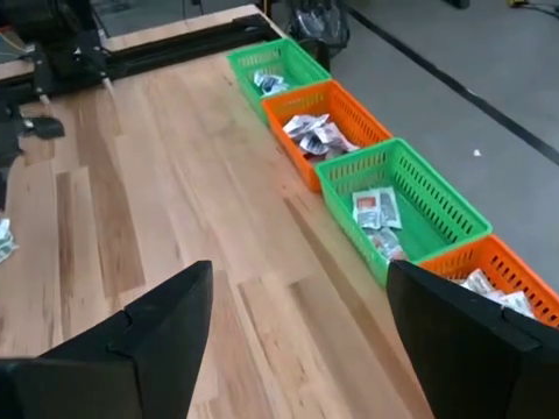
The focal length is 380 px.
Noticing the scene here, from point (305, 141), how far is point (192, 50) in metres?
0.362

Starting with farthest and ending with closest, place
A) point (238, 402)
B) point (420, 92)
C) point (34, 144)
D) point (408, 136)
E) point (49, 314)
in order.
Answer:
1. point (420, 92)
2. point (408, 136)
3. point (34, 144)
4. point (49, 314)
5. point (238, 402)

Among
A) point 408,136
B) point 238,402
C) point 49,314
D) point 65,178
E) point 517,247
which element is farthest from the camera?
point 408,136

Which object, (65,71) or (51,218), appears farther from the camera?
(65,71)

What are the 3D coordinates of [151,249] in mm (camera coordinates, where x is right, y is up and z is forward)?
(-144, -45, 423)

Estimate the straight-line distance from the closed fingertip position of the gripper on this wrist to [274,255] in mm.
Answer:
302

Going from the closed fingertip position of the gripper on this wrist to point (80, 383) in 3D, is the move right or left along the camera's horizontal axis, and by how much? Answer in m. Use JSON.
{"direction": "left", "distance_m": 0.031}

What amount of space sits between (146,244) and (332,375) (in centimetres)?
24.5

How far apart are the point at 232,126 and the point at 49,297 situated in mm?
328

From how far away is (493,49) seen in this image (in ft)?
7.598

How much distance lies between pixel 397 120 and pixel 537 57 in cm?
106.8

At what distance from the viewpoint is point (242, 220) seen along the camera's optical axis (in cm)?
44.4

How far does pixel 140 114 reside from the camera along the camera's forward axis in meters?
0.597

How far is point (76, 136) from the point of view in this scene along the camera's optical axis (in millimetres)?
569

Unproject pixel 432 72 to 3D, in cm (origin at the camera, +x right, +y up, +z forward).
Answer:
(87.9, 78.8, 218.5)

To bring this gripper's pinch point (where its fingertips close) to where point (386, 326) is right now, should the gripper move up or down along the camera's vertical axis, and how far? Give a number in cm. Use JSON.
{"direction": "down", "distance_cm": 9.0}

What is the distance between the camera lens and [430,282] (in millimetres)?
89

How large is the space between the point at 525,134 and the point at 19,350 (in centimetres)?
207.1

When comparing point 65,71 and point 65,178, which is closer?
point 65,178

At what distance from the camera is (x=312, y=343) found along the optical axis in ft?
1.130

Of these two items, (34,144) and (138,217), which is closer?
(138,217)

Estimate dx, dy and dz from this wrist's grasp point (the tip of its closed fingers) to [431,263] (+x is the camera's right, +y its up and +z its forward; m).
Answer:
(0.125, -0.029, 0.223)

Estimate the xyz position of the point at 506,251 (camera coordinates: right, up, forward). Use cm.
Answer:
(19.9, -3.7, 33.6)

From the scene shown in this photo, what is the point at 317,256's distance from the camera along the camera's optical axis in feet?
1.332

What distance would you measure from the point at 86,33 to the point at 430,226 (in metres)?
0.718

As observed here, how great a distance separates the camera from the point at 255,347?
1.132 feet

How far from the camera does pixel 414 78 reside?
2.147 m
